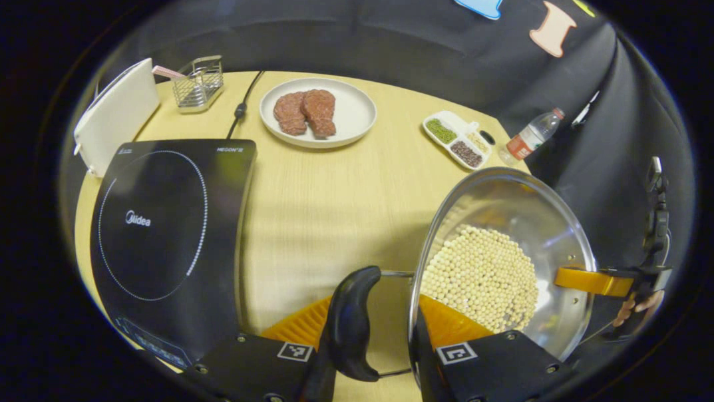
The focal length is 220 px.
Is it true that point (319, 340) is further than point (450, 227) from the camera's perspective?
No

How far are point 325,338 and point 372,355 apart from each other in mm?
140

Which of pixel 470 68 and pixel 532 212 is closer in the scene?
pixel 532 212

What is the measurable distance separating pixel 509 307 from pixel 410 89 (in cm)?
53.5

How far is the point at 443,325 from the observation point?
0.088 meters

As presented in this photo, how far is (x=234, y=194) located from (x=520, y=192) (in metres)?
0.299

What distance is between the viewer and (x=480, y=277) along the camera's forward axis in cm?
18.6

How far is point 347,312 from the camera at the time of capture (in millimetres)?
101

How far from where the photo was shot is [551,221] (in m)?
0.185

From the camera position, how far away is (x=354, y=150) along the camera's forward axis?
1.002 ft

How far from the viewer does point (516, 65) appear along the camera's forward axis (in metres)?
0.324

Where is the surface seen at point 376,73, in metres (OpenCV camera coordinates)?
(0.036, -0.326, 0.399)

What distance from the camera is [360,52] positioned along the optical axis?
342 mm

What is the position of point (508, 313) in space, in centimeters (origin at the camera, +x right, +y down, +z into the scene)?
(17.1, 15.2, 16.7)

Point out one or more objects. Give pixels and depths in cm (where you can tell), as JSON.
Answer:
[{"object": "induction cooktop", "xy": [169, 244]}, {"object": "pot", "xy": [505, 264], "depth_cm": 19.7}]

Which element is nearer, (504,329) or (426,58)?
(504,329)

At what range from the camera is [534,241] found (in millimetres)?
201

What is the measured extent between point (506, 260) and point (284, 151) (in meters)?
0.327
